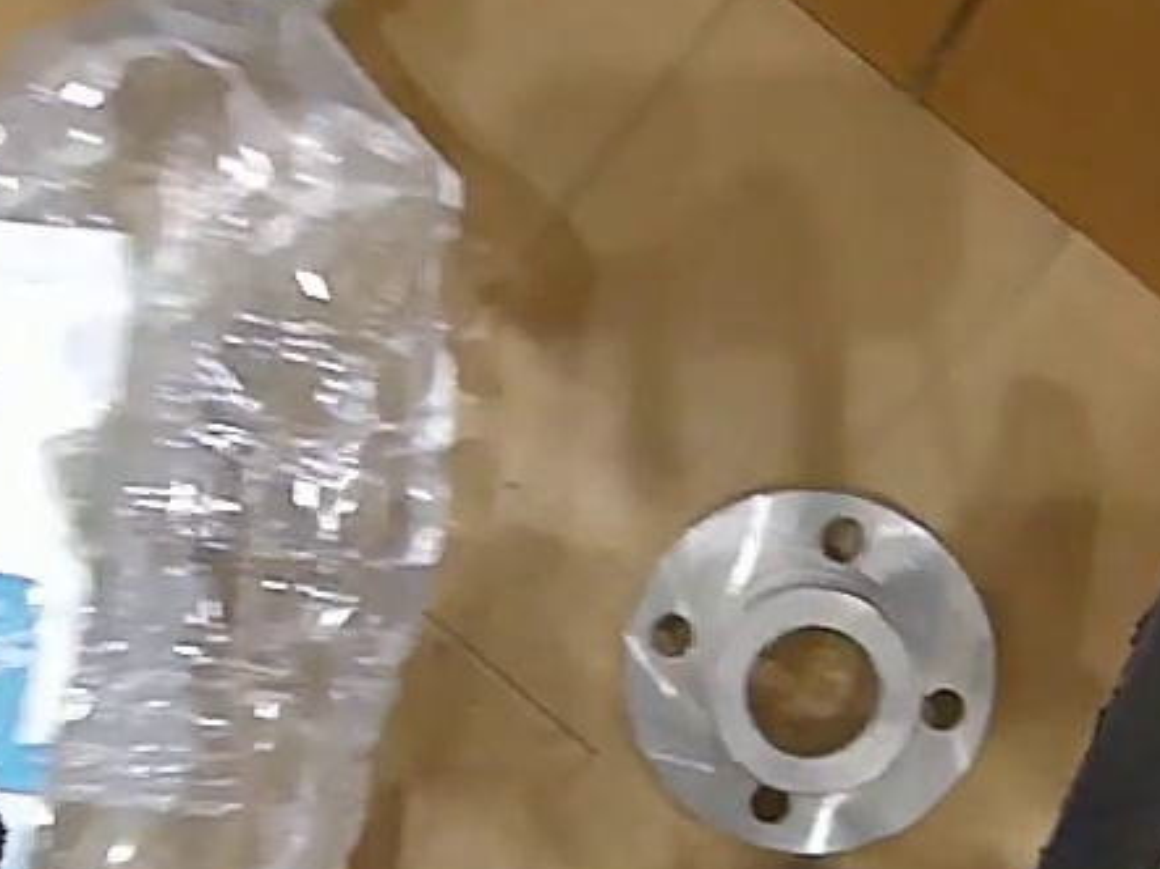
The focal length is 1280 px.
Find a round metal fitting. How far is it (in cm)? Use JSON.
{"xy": [847, 571], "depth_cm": 19.9}
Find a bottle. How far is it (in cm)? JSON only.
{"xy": [171, 427], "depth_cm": 16.6}
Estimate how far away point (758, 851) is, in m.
0.21
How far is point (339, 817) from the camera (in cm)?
18.2
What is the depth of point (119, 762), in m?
0.17
